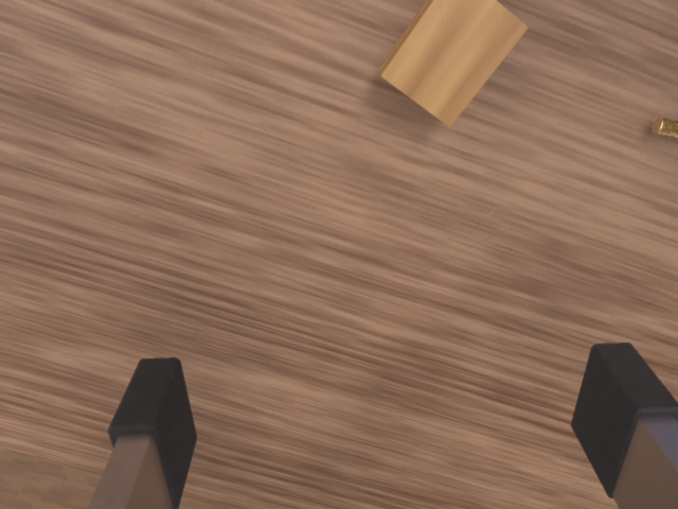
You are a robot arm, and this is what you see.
What's the range from the camera to point (174, 229)?
0.188 m.
ok so point (243, 135) and point (279, 305), which one is further away from the camera in this shot
Point (279, 305).
Which of these is closer to the viewer: point (283, 319) or point (13, 60)?
Point (13, 60).
I need to know: is the block at (450, 53) over 0.06 m from the camera? Yes or no?
Yes.
Can you tell how far point (14, 285) is from the camera?
0.201 m.
